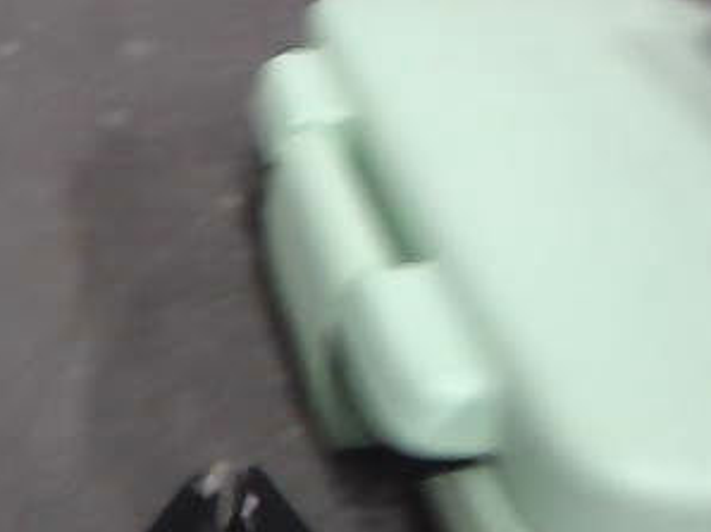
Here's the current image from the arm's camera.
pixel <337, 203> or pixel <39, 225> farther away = pixel <39, 225>
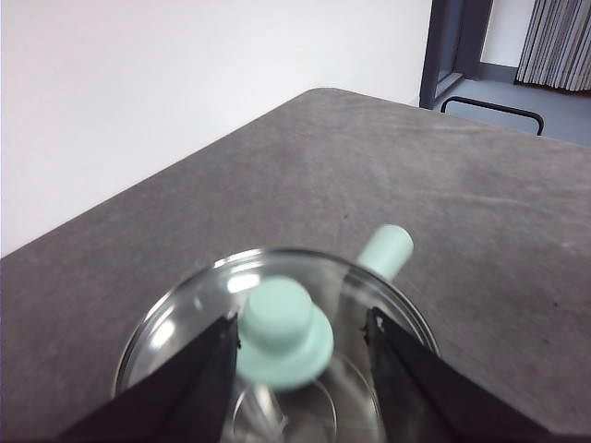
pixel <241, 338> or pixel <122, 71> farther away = pixel <122, 71>
